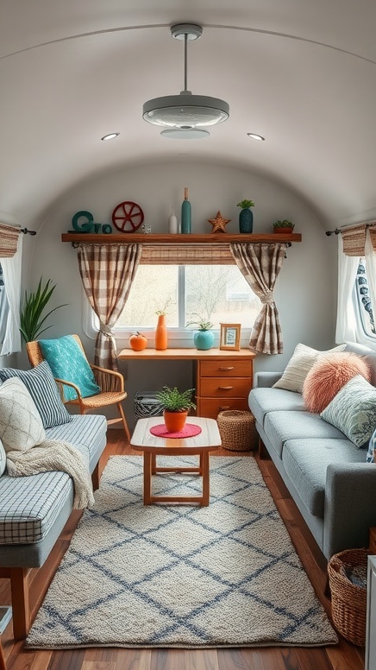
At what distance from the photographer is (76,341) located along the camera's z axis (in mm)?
5920

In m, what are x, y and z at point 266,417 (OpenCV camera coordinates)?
(0.57, 0.60, 4.91)

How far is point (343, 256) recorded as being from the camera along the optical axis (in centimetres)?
575

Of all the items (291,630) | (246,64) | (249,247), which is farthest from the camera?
(249,247)

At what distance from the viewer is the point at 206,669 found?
266 cm

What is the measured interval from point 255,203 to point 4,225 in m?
2.40

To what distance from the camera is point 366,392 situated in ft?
13.9

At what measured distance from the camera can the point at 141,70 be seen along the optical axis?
3.67m

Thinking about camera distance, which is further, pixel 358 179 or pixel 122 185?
pixel 122 185

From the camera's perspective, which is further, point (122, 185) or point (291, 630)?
point (122, 185)

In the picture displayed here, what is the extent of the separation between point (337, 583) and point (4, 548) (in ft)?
4.58

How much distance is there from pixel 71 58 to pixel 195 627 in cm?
267

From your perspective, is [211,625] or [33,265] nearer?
[211,625]

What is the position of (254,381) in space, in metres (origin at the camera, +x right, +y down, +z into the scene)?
(0.58, 0.40, 5.90)

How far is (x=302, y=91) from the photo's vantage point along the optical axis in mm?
3647

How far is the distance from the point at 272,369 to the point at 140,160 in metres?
2.30

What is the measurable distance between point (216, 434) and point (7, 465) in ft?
5.03

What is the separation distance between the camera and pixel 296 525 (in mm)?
4086

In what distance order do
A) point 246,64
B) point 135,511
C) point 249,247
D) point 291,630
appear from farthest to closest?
point 249,247 > point 135,511 > point 246,64 > point 291,630

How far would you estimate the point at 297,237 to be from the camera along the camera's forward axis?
612 centimetres

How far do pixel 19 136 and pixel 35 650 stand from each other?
282 centimetres

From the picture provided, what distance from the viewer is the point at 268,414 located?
486 centimetres

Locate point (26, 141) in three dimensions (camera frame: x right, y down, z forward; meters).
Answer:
(-1.01, -1.21, 4.18)
